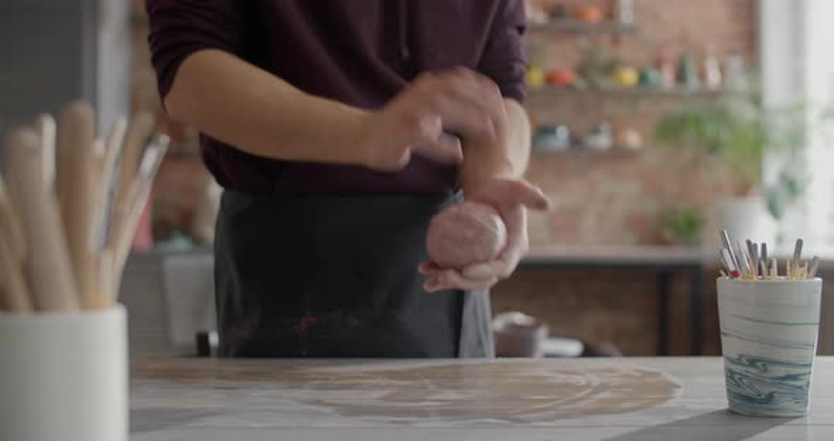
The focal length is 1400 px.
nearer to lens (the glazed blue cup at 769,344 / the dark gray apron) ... The glazed blue cup.
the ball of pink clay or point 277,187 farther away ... Point 277,187.
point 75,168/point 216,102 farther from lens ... Point 216,102.
